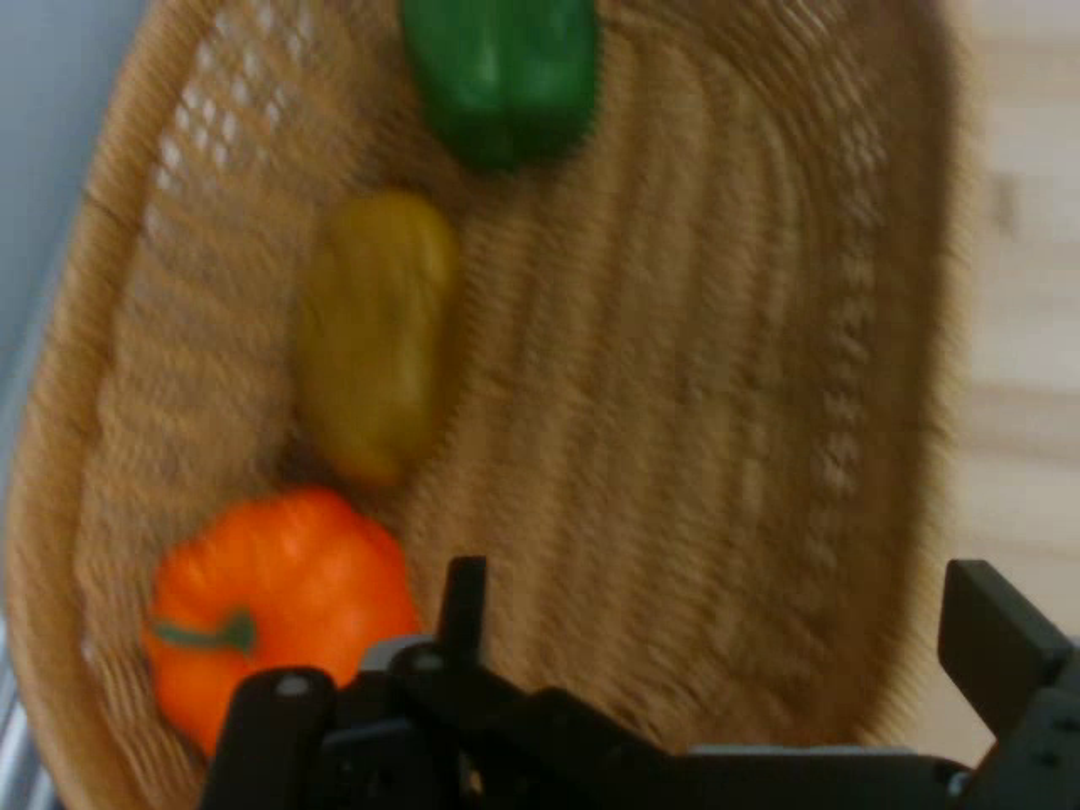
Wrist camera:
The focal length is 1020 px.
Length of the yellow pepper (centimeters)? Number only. 9.3
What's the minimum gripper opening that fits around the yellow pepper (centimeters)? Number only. 5.0
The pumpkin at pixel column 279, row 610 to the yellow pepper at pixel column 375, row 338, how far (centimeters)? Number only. 8.4
